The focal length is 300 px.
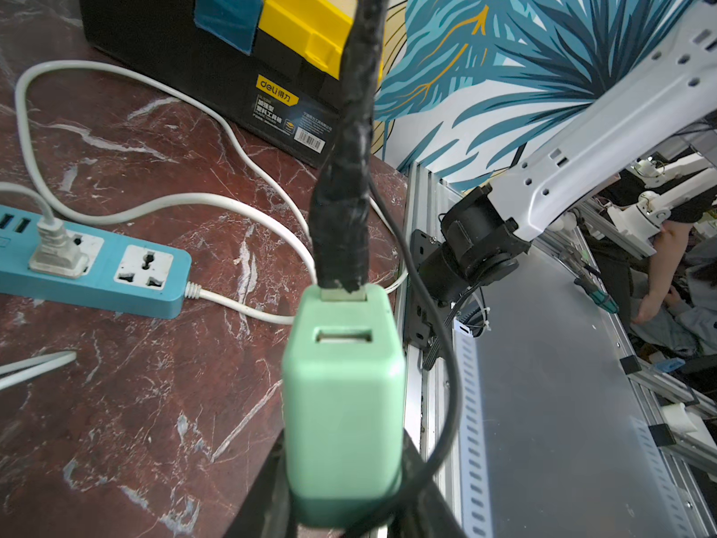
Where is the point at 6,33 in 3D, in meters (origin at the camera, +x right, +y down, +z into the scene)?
(-0.390, -0.244, 0.308)

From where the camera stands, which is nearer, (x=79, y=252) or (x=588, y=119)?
(x=79, y=252)

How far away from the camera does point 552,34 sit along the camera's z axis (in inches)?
19.03

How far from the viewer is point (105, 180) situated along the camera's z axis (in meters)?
0.28

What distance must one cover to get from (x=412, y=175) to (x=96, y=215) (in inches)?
20.30

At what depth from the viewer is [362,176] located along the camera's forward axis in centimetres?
6.8

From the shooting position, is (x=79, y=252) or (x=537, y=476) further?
(x=537, y=476)

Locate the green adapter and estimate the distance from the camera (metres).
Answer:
(343, 373), 0.057 metres

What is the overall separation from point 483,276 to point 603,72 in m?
0.43

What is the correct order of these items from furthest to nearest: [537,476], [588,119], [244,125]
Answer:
[244,125], [537,476], [588,119]

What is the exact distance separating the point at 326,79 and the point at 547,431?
506 mm

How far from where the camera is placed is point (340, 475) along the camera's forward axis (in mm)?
63

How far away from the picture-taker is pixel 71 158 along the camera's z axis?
0.909ft

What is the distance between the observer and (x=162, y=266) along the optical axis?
24.0cm

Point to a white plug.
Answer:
(53, 251)

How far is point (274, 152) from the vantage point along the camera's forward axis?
17.24 inches

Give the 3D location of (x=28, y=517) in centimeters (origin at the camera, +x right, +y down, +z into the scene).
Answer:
(-18.9, 13.3, 16.1)

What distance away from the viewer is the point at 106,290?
8.34 inches

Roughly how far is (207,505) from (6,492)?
0.11 m

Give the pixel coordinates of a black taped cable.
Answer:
[344,186]
